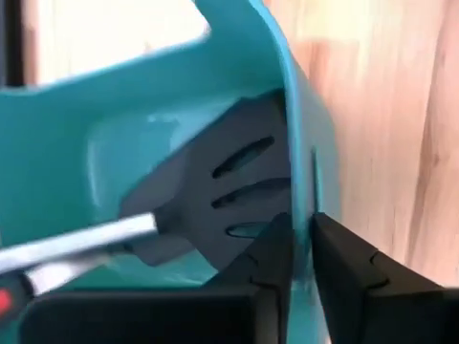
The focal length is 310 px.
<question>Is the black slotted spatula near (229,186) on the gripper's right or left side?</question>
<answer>Looks like left.</answer>
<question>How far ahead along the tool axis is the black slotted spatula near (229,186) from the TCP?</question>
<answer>About 8.8 cm along the axis.</answer>
